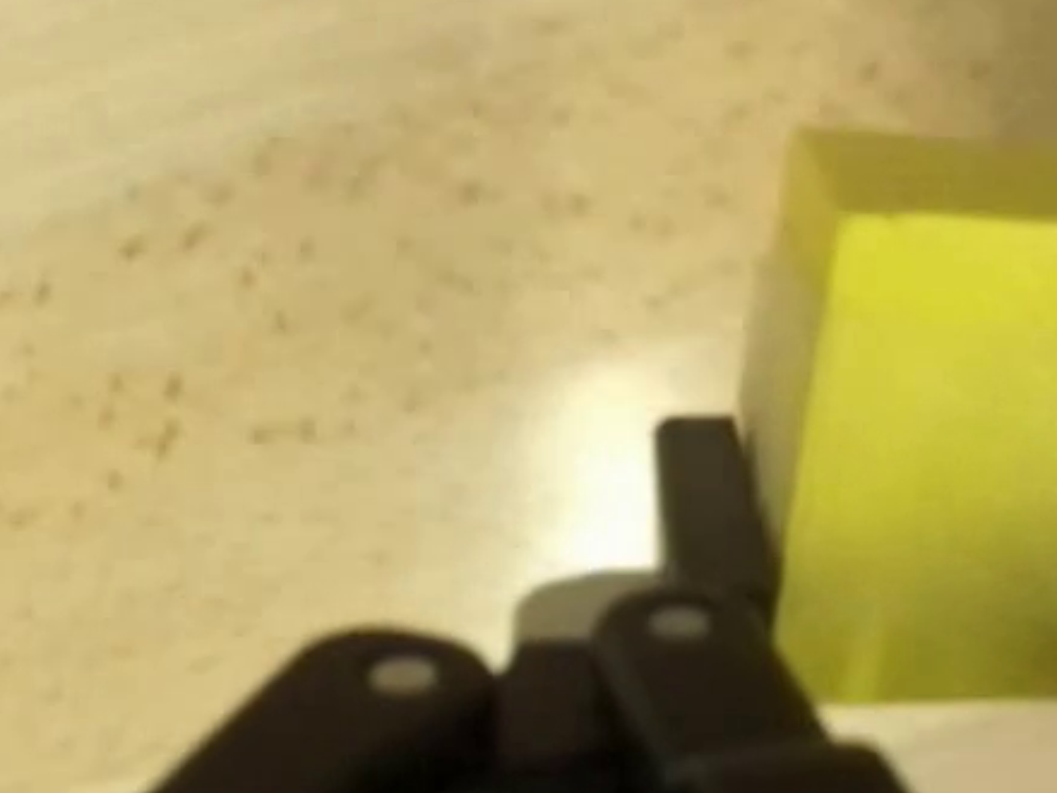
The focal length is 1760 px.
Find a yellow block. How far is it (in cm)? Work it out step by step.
Position in the image: (1007, 426)
Edges: (937, 701), (1020, 147)
Apparent size = √((1020 − 937)² + (701 − 147)²) = 560 px
True size ≈ 5.1 cm
Depth = focal length × true size ÷ apparent size = 1760 × 5.1 ÷ 560 = 16.0 cm
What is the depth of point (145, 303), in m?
0.225
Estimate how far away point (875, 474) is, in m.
0.148
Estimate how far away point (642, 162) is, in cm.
22.2
